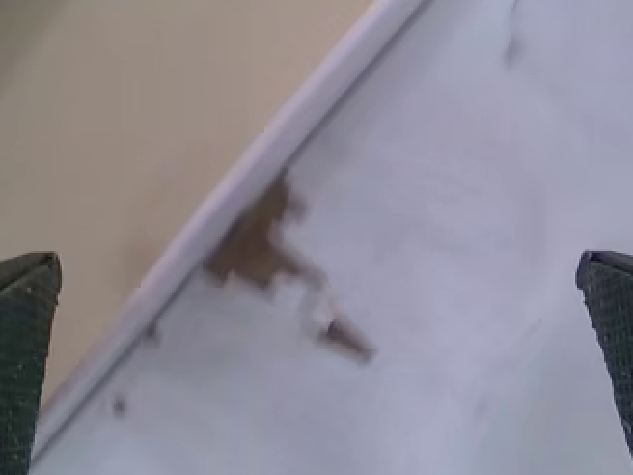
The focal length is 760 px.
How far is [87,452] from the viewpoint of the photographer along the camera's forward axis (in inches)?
5.23

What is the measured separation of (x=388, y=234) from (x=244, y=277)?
0.090ft

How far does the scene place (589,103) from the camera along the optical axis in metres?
0.146

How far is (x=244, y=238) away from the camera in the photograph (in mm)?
137

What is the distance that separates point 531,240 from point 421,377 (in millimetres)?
33

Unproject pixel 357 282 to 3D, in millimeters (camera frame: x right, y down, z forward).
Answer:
(7, 8, 141)

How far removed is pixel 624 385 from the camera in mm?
96

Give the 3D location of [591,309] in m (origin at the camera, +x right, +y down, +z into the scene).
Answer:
(0.037, 0.010, 0.106)

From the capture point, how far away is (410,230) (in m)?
0.142

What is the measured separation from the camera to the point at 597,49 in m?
0.146

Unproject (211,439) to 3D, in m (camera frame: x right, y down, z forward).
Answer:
(-0.019, 0.036, 0.137)

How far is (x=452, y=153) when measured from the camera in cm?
14.3

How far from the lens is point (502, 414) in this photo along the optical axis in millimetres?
144

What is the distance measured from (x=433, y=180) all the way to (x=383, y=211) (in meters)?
0.011

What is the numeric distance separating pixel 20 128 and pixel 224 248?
42mm

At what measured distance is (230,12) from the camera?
134mm

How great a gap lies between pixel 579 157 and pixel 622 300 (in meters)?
0.056

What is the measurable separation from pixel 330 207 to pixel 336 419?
0.127 feet
